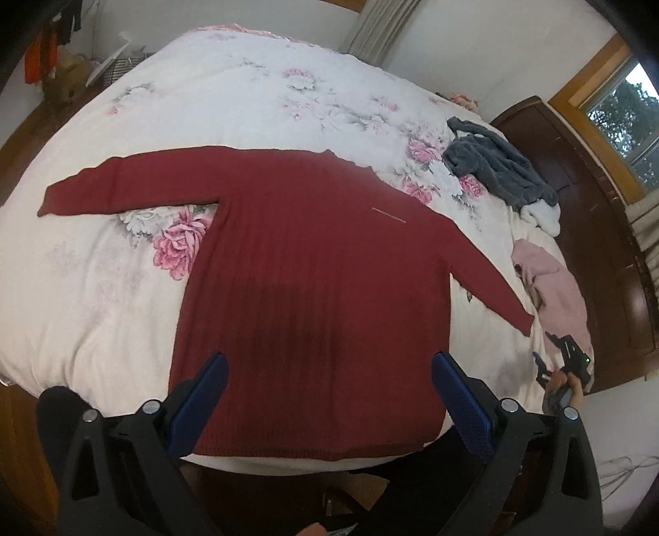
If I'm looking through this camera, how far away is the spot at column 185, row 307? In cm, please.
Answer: 30 cm
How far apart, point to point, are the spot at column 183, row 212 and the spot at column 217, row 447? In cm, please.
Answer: 36 cm
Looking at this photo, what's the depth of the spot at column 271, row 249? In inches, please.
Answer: 16 in
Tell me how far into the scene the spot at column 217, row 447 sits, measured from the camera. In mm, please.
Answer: 255 mm
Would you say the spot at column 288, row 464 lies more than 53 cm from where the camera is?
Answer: no
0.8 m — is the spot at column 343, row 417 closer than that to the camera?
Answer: yes
